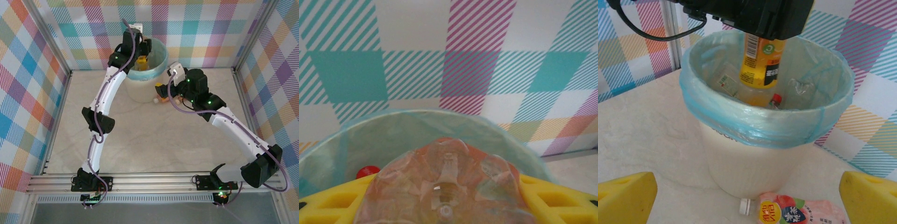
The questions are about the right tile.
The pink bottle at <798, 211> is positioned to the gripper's right.
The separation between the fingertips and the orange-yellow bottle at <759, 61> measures 7.5 inches.
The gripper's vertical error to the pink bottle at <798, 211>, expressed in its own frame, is 10.2 inches down.
